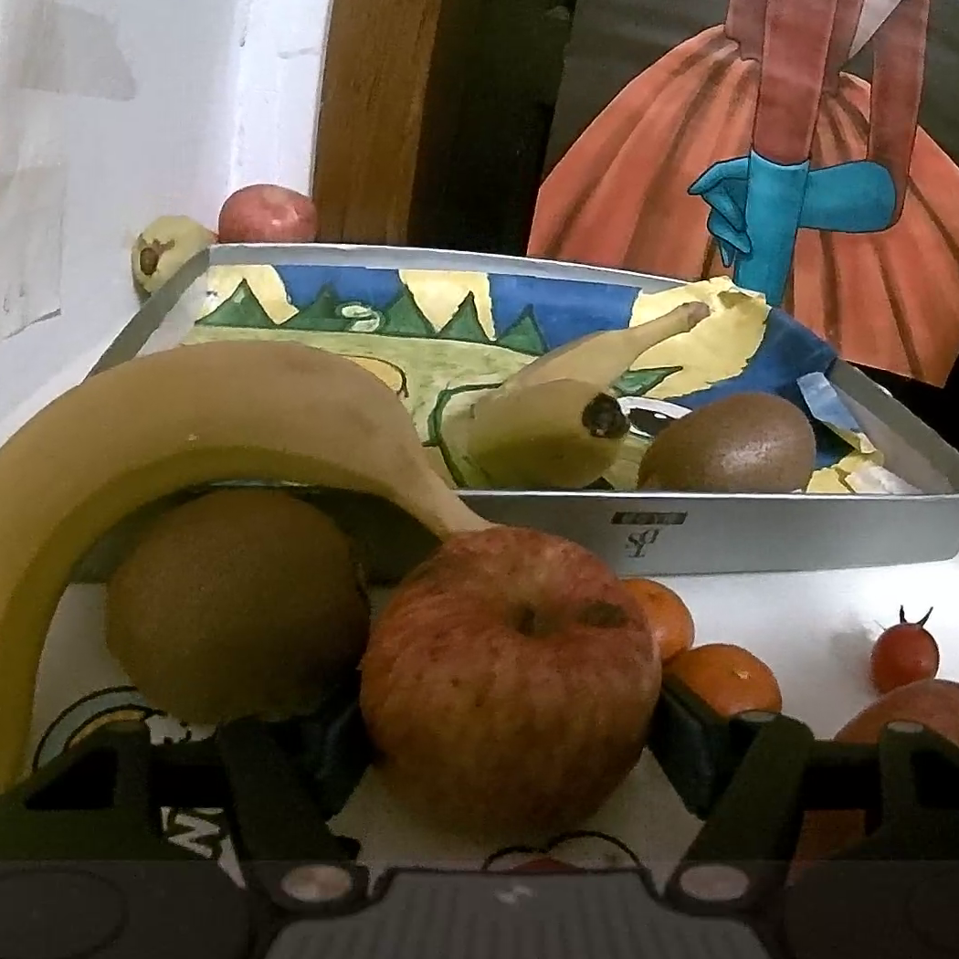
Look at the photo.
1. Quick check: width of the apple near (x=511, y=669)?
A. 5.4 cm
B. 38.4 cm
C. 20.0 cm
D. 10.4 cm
A.
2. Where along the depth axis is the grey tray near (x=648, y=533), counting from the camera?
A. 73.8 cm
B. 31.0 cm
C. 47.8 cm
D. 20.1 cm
D.
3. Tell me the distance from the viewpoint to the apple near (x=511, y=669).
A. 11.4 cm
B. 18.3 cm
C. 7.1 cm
A.
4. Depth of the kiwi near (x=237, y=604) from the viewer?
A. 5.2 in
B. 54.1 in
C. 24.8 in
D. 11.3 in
A.
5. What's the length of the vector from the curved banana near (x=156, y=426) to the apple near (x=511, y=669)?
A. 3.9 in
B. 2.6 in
A.
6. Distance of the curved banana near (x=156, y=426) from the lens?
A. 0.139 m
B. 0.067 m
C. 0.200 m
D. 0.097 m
A.
